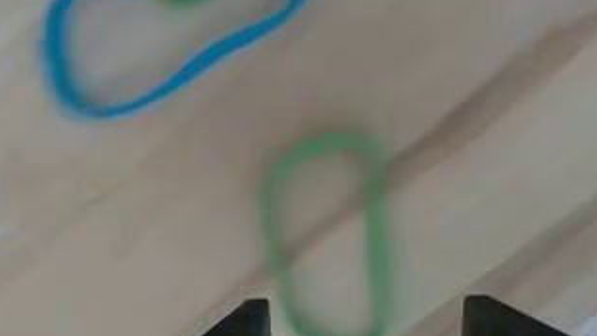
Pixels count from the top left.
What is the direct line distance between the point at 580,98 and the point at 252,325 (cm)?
About 12.3 centimeters

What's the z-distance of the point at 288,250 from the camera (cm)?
About 18.4 centimeters

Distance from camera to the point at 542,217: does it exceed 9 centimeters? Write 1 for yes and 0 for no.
1

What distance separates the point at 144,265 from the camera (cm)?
About 18.5 centimeters

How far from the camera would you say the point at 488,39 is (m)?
About 0.167 meters

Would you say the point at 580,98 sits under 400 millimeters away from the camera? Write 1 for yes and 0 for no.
1

